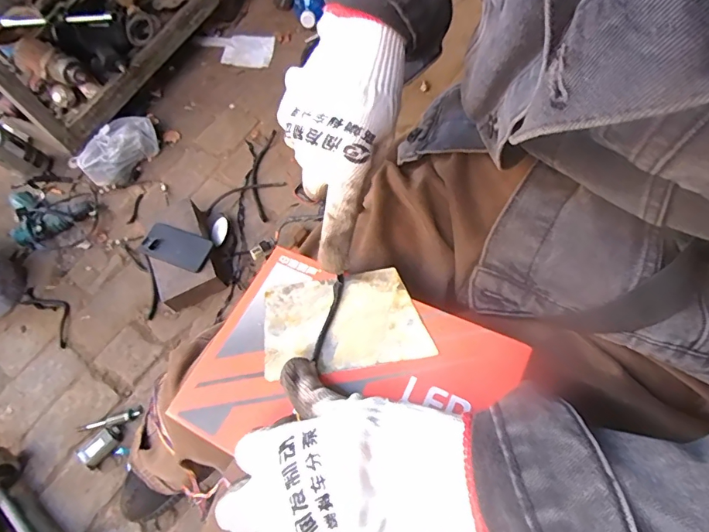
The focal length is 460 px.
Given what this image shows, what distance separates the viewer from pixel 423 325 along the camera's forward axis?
1.058 feet

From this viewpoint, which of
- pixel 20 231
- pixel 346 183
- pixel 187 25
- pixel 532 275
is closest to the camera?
pixel 346 183

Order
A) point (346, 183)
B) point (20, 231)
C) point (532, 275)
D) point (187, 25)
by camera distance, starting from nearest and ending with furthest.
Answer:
1. point (346, 183)
2. point (532, 275)
3. point (20, 231)
4. point (187, 25)

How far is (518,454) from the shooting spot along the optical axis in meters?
0.207

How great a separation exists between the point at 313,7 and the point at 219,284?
2.688 feet

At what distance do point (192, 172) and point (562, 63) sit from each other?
3.467 ft

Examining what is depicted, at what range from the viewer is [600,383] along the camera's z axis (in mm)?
333

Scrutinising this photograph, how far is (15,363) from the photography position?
89.9 centimetres

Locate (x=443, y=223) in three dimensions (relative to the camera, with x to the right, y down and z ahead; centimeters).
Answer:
(7.9, -3.8, 40.6)

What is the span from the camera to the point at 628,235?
0.312m

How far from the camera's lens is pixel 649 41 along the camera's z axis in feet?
0.413

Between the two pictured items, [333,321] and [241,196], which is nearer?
[333,321]

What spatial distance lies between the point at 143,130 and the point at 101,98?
0.109 metres

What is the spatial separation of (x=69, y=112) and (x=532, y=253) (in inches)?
42.87

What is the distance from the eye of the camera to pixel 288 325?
0.340m

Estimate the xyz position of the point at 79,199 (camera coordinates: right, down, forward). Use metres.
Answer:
(-0.630, -0.151, 1.041)

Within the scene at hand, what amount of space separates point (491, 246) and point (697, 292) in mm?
136

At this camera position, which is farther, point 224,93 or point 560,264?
point 224,93

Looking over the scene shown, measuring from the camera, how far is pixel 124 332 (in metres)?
0.914

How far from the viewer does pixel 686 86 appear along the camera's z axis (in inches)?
4.87

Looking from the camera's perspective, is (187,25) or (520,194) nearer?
(520,194)

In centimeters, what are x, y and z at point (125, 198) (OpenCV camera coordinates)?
(-54.0, -15.9, 107.1)

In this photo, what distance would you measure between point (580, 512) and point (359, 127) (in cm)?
24.0
